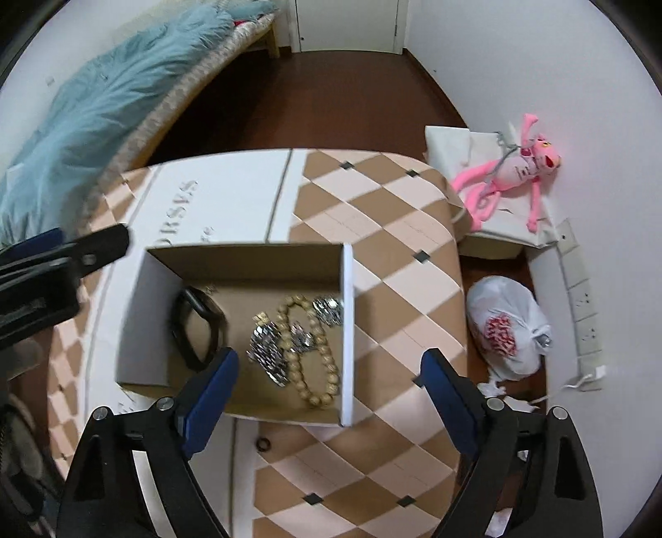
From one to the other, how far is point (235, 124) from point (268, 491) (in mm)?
1401

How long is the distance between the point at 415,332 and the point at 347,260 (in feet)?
0.338

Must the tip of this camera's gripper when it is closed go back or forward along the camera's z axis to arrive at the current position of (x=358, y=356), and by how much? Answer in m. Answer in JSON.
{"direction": "forward", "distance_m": 0.085}

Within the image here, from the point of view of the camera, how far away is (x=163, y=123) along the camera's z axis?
1.598 ft

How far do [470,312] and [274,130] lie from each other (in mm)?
1093

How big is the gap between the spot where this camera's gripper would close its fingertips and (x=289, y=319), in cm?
10.4

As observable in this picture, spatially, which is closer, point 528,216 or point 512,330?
point 512,330

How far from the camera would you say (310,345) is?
0.212m

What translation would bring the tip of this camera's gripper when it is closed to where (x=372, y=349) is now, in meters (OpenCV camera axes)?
(0.037, 0.022, 0.087)

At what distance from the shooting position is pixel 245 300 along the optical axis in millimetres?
234

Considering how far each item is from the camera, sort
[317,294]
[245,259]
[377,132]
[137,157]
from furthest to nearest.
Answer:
[377,132] → [137,157] → [317,294] → [245,259]

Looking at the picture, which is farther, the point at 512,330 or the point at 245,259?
the point at 512,330

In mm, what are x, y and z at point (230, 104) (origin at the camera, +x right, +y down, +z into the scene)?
(-587, -1055, 1160)

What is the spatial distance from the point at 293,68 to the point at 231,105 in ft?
2.092

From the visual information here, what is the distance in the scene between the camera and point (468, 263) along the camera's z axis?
70.9 cm

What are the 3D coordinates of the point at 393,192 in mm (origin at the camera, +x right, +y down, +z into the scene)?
(76, -105, 281)

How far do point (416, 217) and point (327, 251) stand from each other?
0.453ft

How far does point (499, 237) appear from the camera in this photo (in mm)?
550

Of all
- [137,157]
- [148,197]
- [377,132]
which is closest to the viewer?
[148,197]

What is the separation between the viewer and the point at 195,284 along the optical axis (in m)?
0.238

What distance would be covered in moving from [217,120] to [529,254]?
1.549 metres

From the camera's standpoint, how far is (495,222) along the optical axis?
1.824 ft

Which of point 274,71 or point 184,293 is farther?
point 274,71

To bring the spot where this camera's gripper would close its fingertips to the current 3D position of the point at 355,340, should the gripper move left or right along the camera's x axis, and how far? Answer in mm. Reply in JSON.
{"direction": "right", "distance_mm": 22}

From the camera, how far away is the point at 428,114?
1079mm

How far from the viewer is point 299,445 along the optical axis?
0.185 meters

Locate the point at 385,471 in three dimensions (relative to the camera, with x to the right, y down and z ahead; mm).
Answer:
(49, 166, 173)
